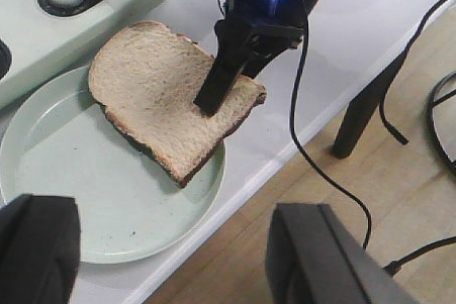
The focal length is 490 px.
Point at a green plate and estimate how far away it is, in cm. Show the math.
Pixel: (61, 149)
Edge pixels: (11, 122), (194, 226)
Apparent span = sqrt((194 - 11)**2 + (226 - 122)**2) = 210 px
Real span ~ 17.5 cm
Depth = focal length * real span / apparent span = 490 * 17.5 / 210 = 40.8 cm
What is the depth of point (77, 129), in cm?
43.3
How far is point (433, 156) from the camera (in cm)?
134.3
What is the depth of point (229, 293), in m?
1.140
